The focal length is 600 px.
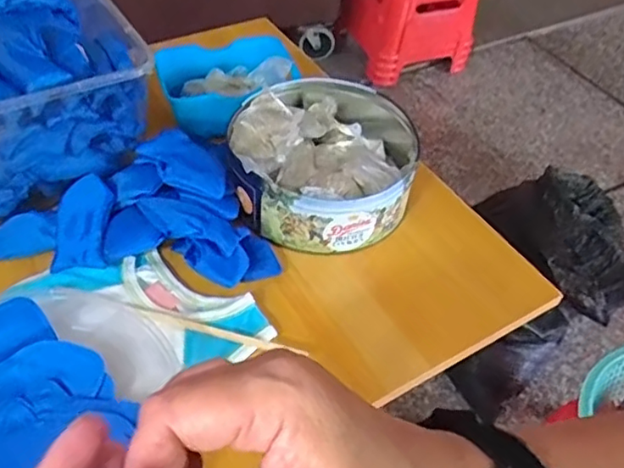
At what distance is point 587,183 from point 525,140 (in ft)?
1.343

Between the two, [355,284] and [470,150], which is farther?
[470,150]

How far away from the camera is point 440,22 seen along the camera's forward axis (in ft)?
4.817

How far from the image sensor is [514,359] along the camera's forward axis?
96.9 centimetres

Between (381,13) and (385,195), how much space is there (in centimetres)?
104.1

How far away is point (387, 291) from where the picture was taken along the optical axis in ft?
1.798

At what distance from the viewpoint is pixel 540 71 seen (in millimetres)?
1603

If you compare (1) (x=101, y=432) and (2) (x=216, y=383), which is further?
(1) (x=101, y=432)

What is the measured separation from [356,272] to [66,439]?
0.353 m

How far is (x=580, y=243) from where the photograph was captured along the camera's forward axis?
2.922 ft

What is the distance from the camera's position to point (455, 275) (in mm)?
564

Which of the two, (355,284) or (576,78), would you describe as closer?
(355,284)

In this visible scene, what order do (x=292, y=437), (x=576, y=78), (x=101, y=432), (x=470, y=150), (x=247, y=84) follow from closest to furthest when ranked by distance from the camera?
1. (x=292, y=437)
2. (x=101, y=432)
3. (x=247, y=84)
4. (x=470, y=150)
5. (x=576, y=78)

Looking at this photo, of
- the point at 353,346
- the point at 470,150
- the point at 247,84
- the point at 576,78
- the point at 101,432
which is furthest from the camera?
the point at 576,78

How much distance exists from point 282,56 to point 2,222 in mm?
341

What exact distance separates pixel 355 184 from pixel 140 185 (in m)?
0.207

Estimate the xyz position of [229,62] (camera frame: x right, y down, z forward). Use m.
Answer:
(-0.095, -0.198, 0.688)

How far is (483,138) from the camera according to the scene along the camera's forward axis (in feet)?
4.694

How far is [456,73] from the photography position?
5.179 ft

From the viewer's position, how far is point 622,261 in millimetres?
870

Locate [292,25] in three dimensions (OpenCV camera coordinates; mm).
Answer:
(-46, -503, 1443)

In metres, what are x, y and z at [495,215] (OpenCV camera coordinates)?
(0.294, -0.029, 0.956)

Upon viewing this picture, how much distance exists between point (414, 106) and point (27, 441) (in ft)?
4.124
